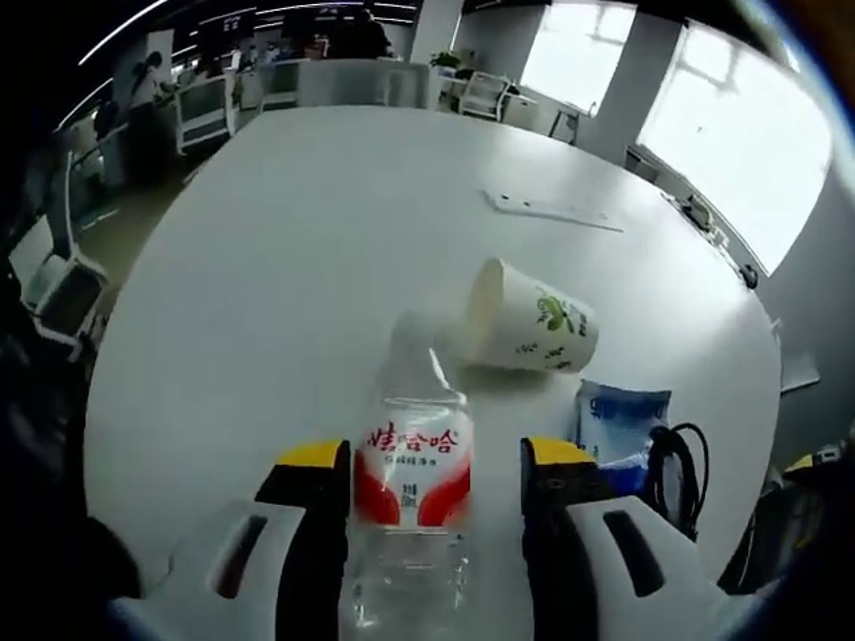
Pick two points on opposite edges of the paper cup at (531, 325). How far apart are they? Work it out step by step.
Physical size ≈ 5.2 cm
Edge pixels: (517, 367), (545, 285)
Size in the image = √((545 − 517)² + (367 − 285)²) = 87 px
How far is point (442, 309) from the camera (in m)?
0.21
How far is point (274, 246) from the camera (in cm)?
21.9
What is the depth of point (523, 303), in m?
0.15
